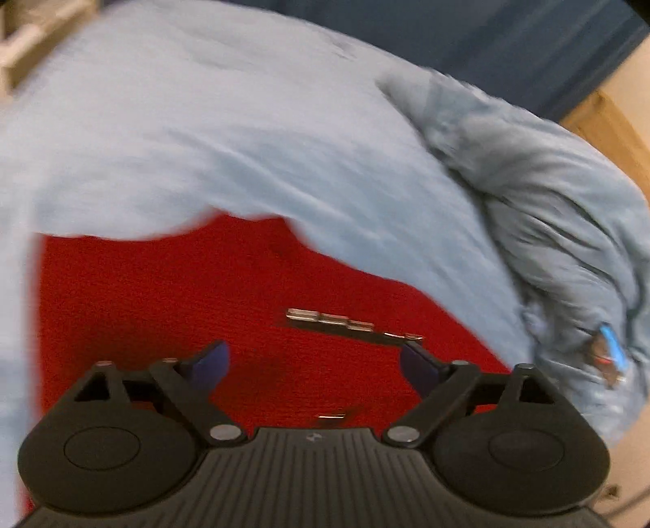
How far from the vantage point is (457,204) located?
0.56 metres

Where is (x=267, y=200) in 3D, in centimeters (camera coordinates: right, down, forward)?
(-6.4, -8.9, 37.0)

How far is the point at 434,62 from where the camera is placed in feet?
2.85

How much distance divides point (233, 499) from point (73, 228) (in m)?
0.34

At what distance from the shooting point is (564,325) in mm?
420

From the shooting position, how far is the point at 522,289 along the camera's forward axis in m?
0.53

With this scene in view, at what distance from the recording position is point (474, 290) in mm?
466

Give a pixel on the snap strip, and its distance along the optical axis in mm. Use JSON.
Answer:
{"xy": [349, 325], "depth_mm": 312}

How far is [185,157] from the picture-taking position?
0.35 metres

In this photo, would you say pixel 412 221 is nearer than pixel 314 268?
No

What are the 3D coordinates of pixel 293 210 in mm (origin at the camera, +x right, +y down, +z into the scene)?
(-31, -77, 380)

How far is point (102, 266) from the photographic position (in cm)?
22.8

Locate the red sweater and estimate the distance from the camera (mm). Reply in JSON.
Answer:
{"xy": [202, 305], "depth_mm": 257}

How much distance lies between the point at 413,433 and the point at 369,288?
28.8 cm

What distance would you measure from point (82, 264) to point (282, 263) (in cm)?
20.5

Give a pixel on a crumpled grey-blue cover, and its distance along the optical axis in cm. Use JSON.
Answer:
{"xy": [560, 227], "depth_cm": 41.2}

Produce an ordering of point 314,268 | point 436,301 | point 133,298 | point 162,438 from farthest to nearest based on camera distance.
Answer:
point 436,301, point 314,268, point 133,298, point 162,438

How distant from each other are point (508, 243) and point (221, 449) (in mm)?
640

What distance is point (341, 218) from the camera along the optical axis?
40.5 cm
